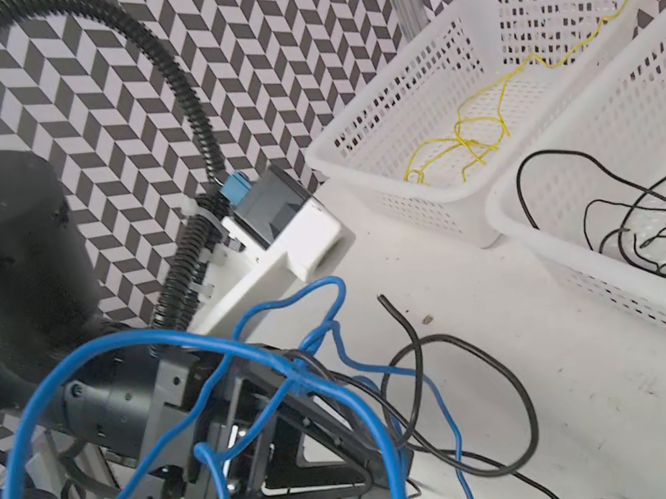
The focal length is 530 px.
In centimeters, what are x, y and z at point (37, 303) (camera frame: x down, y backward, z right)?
(2.2, -21.8, -11.8)

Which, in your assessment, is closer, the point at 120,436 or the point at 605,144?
the point at 120,436

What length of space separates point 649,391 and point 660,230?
162 millimetres

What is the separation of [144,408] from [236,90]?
1.935 feet

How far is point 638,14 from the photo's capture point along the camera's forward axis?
22.41 inches

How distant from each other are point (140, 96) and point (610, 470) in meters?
0.633

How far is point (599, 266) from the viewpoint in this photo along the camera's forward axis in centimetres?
34.3

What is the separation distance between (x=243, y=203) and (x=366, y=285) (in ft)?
1.265

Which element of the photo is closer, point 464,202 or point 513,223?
point 513,223

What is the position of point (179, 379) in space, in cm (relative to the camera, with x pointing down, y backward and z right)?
(5.0, -20.8, -6.0)

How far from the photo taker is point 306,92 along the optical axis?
807mm

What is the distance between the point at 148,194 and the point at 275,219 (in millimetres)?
523

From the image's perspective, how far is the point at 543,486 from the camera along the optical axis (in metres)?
0.366

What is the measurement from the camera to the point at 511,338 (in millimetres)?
474

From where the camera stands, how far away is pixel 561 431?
38.9 cm

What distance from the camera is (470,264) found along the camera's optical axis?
21.91 inches

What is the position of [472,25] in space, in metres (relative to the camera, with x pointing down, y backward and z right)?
(-0.283, -0.736, 0.195)

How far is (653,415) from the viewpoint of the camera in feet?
1.177

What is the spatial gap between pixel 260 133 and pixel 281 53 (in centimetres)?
10.6

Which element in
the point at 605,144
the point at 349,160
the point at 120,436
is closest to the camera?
the point at 120,436

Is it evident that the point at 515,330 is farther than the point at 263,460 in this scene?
Yes

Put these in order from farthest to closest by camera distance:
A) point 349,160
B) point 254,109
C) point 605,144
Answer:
1. point 254,109
2. point 349,160
3. point 605,144

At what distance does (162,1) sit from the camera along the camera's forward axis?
0.672 metres
